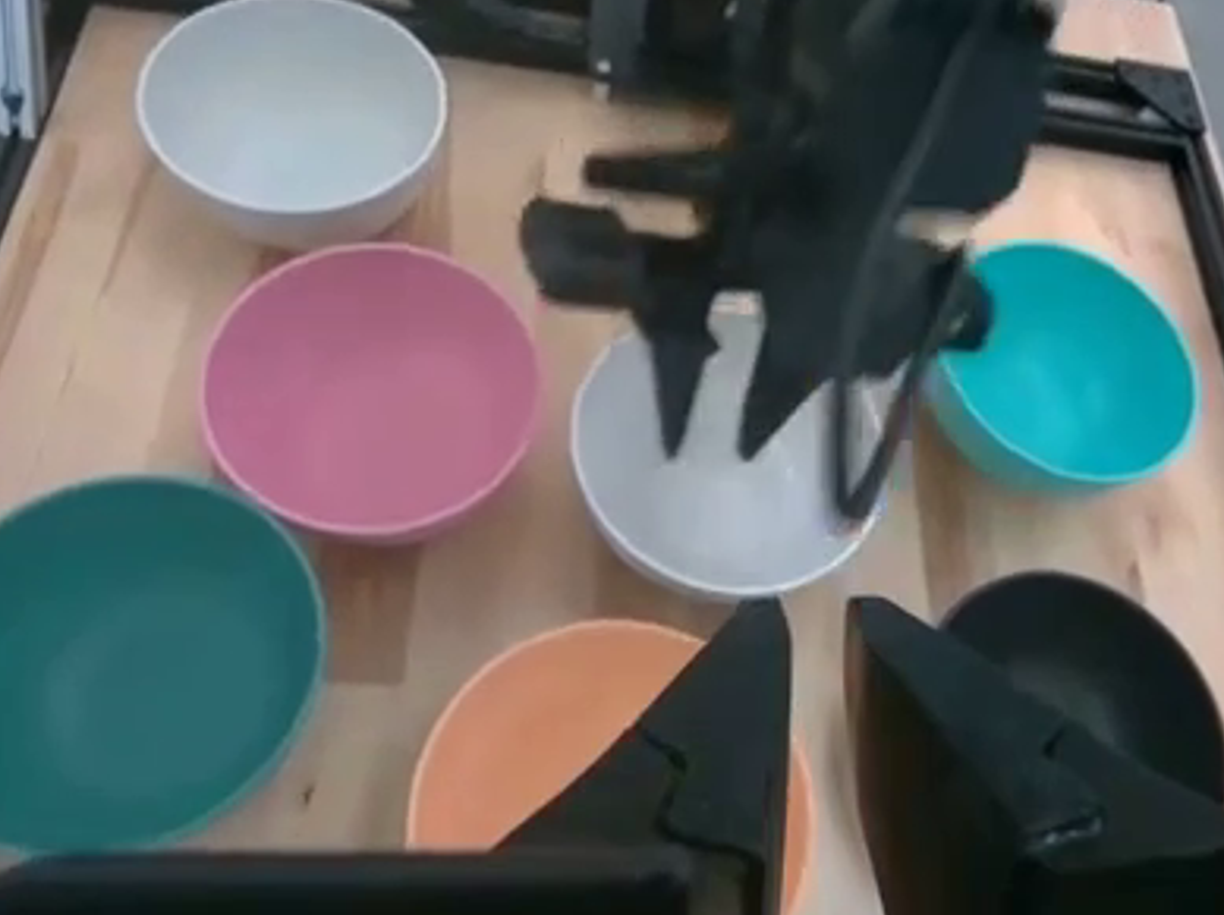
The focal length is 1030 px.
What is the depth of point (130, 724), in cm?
42.8
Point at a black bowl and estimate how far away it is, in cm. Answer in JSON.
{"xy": [1093, 655], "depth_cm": 50.3}
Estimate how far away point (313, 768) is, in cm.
44.7
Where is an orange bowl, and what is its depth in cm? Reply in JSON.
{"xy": [555, 699], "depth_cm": 42.9}
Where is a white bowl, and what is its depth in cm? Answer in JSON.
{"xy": [287, 80], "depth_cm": 56.7}
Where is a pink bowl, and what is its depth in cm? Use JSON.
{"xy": [372, 378], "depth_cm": 53.0}
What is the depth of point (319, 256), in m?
0.484
